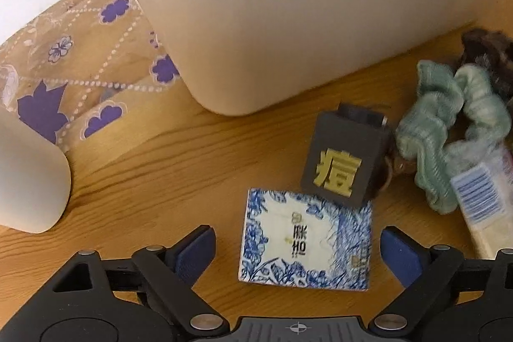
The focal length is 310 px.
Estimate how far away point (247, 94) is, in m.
0.156
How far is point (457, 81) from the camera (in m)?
0.181
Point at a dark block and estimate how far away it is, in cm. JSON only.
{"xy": [344, 160], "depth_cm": 14.7}
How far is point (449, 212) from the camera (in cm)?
17.5
